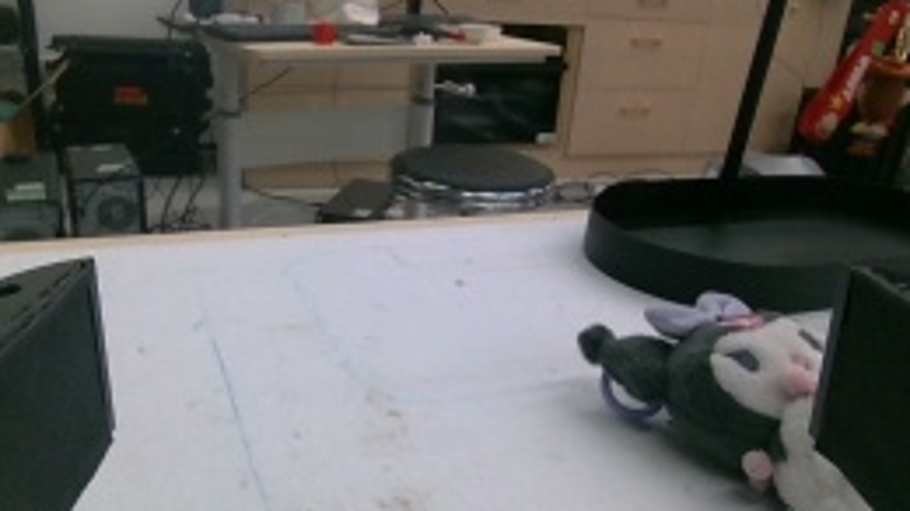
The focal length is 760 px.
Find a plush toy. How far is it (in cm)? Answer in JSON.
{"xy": [726, 369], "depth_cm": 26.4}
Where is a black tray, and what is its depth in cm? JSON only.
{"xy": [757, 239], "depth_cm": 53.7}
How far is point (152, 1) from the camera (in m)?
2.872
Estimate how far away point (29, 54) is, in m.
2.609
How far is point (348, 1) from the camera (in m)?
1.862
